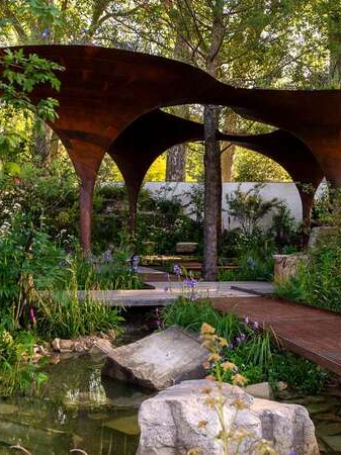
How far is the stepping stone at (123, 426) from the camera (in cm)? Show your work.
Opposite edges: (103, 424), (137, 420)
Actual size ≈ 24.1 cm
Size in the image = sqrt((137 - 103)^2 + (424 - 420)^2) = 34 px
Focal length ≈ 580 px
Depth = focal length * actual size / size in the image = 580 * 24.1 / 34 = 411.1 cm
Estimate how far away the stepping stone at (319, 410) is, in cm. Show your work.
Opposite edges: (307, 411), (334, 406)
Actual size ≈ 21.0 cm
Size in the image = sqrt((334 - 307)^2 + (411 - 406)^2) = 27 px
Depth = focal length * actual size / size in the image = 580 * 21.0 / 27 = 451.1 cm
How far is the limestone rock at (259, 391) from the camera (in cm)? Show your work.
Opposite edges: (245, 390), (271, 386)
Actual size ≈ 20.8 cm
Size in the image = sqrt((271 - 245)^2 + (390 - 386)^2) = 26 px
Depth = focal length * actual size / size in the image = 580 * 20.8 / 26 = 464.0 cm
